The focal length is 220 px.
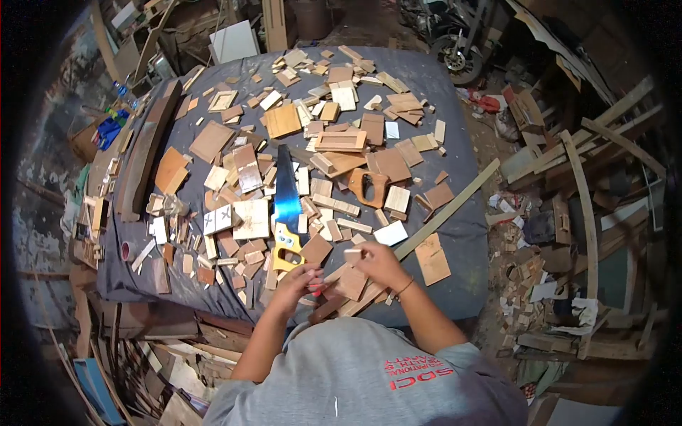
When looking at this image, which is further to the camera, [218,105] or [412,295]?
[218,105]

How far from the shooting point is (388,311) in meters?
0.600

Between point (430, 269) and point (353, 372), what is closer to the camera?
point (353, 372)

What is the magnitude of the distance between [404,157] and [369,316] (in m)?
0.508

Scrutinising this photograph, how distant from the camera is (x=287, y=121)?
2.260 feet

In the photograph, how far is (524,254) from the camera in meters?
1.312

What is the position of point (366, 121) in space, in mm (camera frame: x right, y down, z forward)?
(64, -336, 703)

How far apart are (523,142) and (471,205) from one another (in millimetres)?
1545

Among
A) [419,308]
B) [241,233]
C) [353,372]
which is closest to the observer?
[353,372]

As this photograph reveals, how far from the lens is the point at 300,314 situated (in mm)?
579

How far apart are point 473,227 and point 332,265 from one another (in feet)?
1.567

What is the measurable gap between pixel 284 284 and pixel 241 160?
4.156ft

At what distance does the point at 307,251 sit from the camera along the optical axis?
0.591 m

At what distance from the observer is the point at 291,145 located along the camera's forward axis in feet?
2.281

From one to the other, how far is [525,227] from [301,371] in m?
1.866

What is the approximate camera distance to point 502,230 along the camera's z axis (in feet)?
4.637

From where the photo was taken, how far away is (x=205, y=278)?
57.9cm

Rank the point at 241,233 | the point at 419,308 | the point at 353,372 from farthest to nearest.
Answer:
1. the point at 241,233
2. the point at 419,308
3. the point at 353,372

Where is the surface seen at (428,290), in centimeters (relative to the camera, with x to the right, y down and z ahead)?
(25.0, 22.0, 61.4)

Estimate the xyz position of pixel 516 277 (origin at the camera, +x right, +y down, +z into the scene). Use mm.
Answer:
(1403, 487, 1361)

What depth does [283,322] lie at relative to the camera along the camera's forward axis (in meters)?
0.393

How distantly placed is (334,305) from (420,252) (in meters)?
0.293

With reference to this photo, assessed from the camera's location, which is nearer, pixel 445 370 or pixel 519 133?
pixel 445 370
